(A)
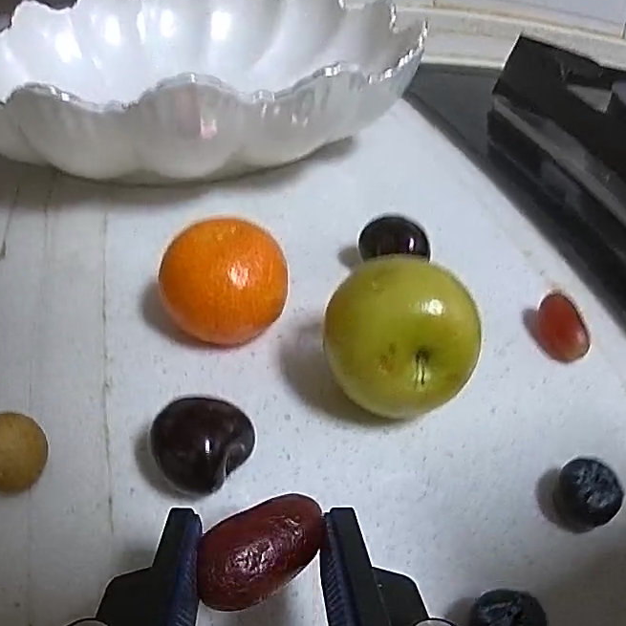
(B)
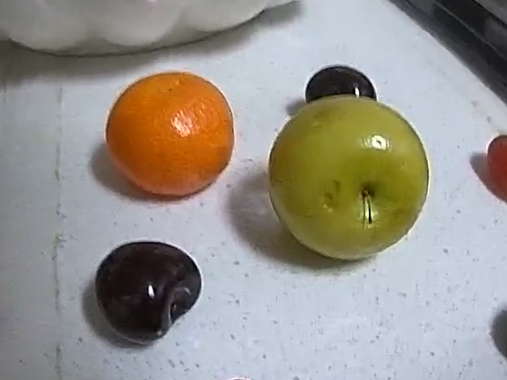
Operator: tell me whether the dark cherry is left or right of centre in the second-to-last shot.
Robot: Left
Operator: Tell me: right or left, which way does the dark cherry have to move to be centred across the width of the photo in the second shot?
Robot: Right
